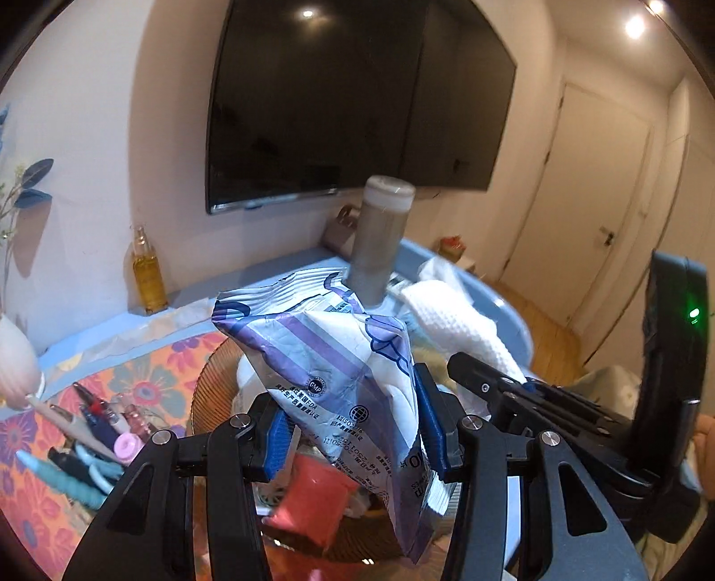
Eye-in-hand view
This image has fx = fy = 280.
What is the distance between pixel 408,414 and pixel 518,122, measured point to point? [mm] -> 1630
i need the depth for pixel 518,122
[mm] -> 1056
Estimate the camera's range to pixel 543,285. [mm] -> 2165
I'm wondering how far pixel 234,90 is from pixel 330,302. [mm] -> 274
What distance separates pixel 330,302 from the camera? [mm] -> 108
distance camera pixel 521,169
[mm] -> 1455
